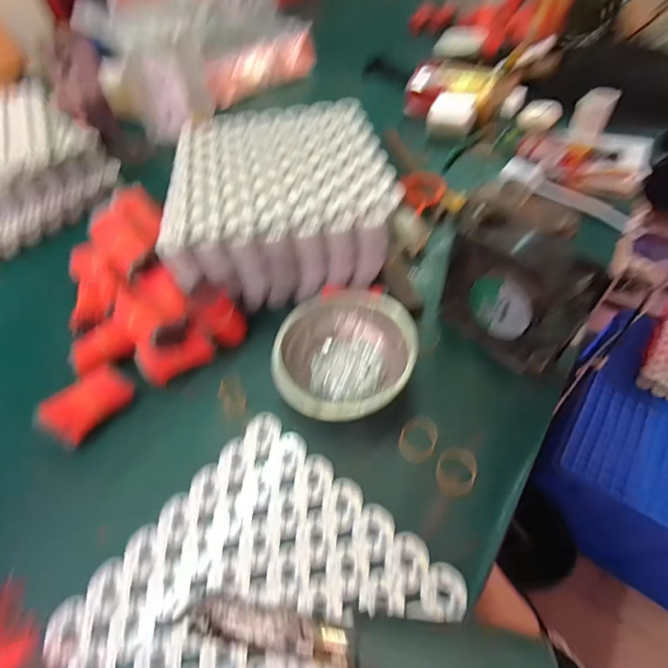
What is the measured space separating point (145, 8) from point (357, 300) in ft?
1.759

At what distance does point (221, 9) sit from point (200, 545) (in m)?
1.022

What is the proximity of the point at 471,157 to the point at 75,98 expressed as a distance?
60.5 cm

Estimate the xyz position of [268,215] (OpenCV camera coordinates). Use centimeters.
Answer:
(-6.1, -11.0, 36.7)

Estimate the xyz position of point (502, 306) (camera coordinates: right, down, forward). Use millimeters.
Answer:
(149, -24, 348)

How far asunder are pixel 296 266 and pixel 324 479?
209mm

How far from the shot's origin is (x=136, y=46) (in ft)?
1.876

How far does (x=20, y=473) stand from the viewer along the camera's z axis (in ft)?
1.110

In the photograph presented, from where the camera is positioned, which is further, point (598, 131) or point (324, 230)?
point (598, 131)

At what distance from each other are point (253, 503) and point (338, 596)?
0.306ft

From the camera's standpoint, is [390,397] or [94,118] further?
[94,118]

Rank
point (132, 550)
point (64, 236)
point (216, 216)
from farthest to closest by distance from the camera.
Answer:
point (64, 236) > point (216, 216) > point (132, 550)

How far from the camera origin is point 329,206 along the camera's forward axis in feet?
1.221

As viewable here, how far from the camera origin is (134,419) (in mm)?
372

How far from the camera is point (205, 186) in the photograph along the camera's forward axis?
0.400 meters

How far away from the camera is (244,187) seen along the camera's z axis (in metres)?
0.394

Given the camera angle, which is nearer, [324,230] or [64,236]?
[324,230]

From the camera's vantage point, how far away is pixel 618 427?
82.4 centimetres

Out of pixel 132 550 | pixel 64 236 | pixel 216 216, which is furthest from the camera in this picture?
pixel 64 236

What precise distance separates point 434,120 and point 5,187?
602 millimetres

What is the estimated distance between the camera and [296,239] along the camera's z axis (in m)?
0.371

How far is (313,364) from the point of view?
39.5 centimetres

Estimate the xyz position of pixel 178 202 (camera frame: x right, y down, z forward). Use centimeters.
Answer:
(-15.3, -12.9, 38.7)
